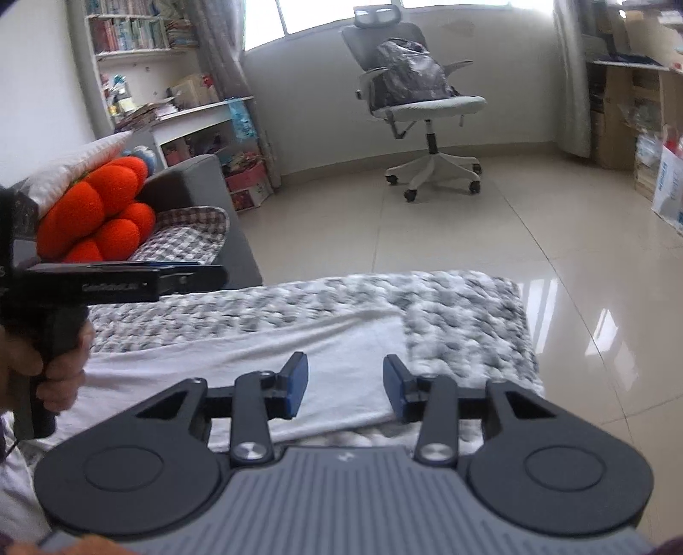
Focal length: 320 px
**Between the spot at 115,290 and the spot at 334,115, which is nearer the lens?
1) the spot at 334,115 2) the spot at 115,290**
2)

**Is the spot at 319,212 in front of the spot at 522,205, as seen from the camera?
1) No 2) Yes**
1)

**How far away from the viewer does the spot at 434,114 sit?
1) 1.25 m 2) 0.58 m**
1)

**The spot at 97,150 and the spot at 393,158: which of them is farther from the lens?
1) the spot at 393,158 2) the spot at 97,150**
1)

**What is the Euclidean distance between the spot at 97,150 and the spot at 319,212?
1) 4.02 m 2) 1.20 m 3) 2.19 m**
2)

